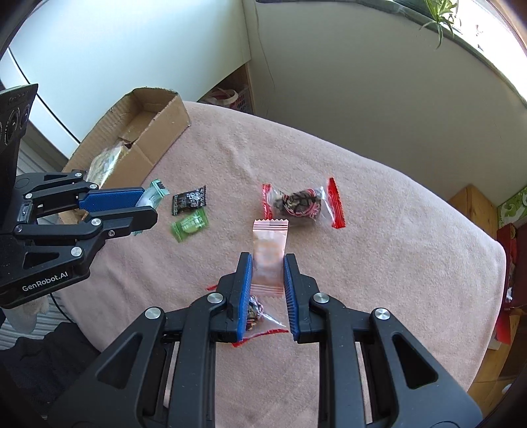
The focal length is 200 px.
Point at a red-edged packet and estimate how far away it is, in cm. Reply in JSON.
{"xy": [319, 204], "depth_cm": 19.1}
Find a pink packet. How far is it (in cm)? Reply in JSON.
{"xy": [269, 233], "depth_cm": 12.0}
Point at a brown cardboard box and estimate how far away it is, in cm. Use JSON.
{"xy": [138, 123], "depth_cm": 31.4}
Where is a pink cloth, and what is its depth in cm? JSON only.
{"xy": [407, 254], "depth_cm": 18.4}
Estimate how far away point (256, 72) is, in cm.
64.1
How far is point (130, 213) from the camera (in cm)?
11.6
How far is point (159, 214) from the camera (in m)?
0.235
